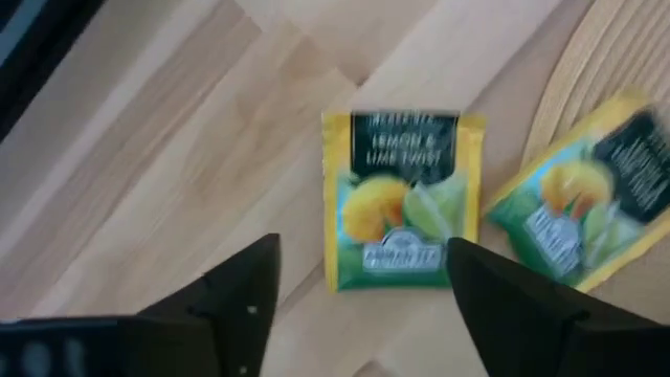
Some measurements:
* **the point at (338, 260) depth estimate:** 14.7 cm
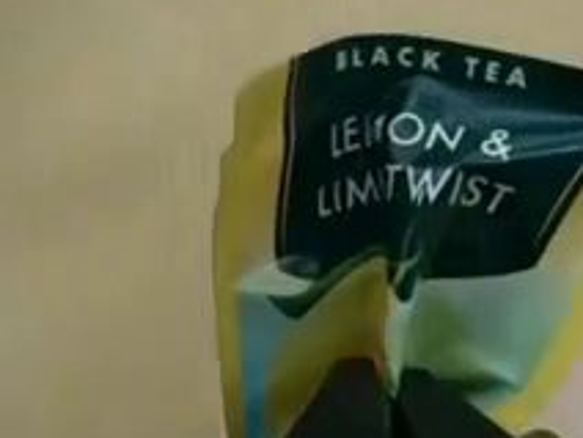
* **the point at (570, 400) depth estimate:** 18.9 cm
